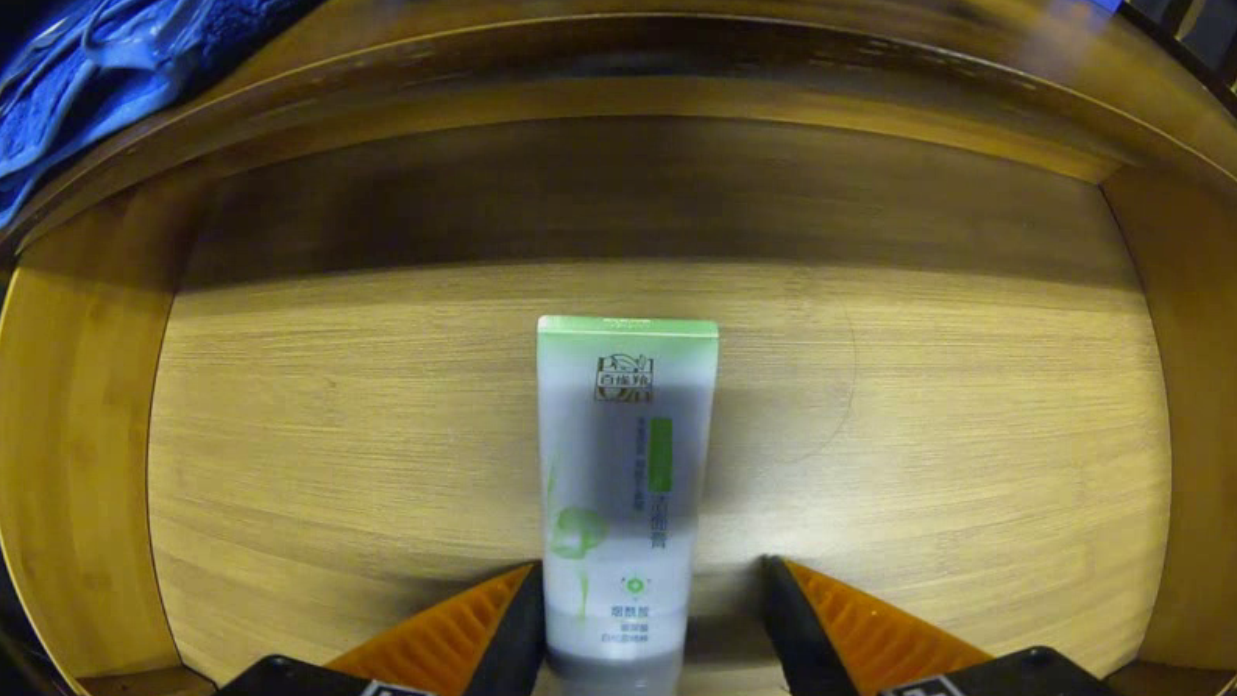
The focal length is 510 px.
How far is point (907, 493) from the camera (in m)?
0.146
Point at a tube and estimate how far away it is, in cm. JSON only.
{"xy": [623, 679], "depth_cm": 11.5}
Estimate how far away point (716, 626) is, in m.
0.143
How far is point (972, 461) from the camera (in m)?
0.148
